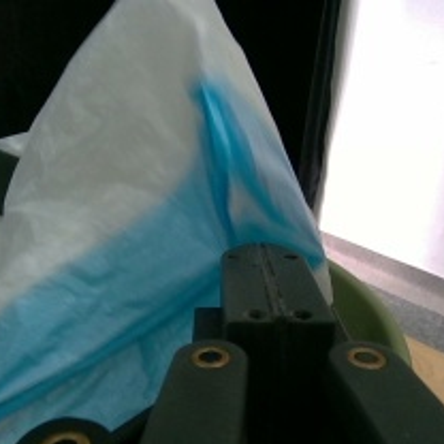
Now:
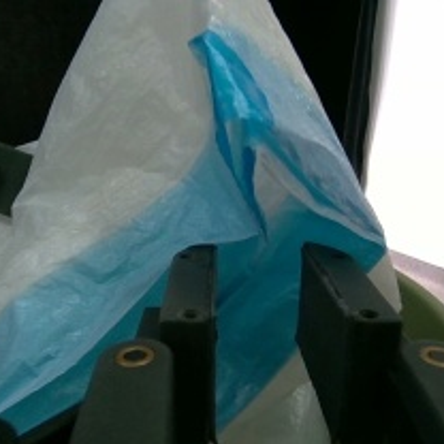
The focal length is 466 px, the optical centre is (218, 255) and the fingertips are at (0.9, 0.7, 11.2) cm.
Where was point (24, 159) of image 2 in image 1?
[2, 158]
